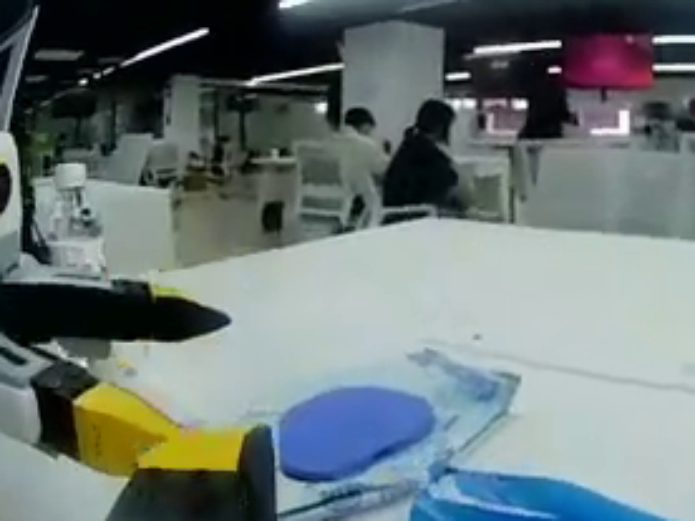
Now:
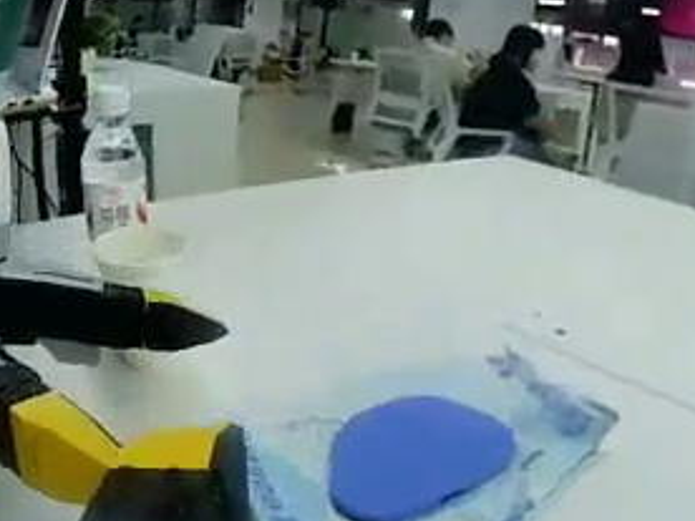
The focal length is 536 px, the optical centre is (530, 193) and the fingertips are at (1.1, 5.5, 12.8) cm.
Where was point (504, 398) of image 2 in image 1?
[425, 381]
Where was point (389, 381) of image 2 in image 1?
[323, 379]
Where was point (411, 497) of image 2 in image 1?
[347, 456]
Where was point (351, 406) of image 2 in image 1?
[291, 399]
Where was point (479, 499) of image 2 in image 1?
[407, 455]
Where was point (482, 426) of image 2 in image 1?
[405, 403]
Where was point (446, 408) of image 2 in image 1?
[374, 393]
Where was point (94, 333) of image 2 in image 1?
[104, 329]
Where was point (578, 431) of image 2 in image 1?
[488, 396]
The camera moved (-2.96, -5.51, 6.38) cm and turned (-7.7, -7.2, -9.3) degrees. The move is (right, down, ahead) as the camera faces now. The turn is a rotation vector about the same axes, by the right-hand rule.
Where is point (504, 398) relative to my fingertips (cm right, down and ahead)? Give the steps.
Same point in image 1: (425, 381)
Lens distortion: small
With the camera's turn undone = (425, 381) rotated by (7.7, 7.2, 9.3) degrees = (474, 288)
Parallax in y = 288 - 398 = -110 px
Pixels from centre = 288 - 193 = 95 px
Depth = (focal length * move down - pixels from centre * move ahead) / parallax = (536 * (-5.51) - 95 * 6.38) / (-110) = (-2953.36 - 606.1) / (-110) = -3559.46 / (-110) = 32.4 cm
Right of the camera: about -1.7 cm
Down from the camera: about 13.1 cm
From the fingertips = (right, down, depth) - fingertips = (-1.7, 13.1, 32.4) - (1.1, 5.5, 12.8) = (-2.8, 7.6, 19.6) cm
Between the fingers? no
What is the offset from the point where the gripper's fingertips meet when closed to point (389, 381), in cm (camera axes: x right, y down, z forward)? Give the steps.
Same point in image 1: (323, 379)
Lens distortion: significant, but it mostly cancels in the depth
With the camera's turn undone = (323, 379) rotated by (7.7, 7.2, 9.3) degrees = (383, 268)
Parallax in y = 268 - 381 = -113 px
Pixels from centre = 268 - 193 = 75 px
Depth = (focal length * move down - pixels from centre * move ahead) / parallax = (536 * (-5.51) - 75 * 6.38) / (-113) = (-2953.36 - 478.5) / (-113) = -3431.86 / (-113) = 30.4 cm
Right of the camera: about -8.6 cm
Down from the camera: about 11.4 cm
From the fingertips = (right, down, depth) - fingertips = (-8.6, 11.4, 30.4) - (1.1, 5.5, 12.8) = (-9.7, 5.9, 17.6) cm
Between the fingers? no
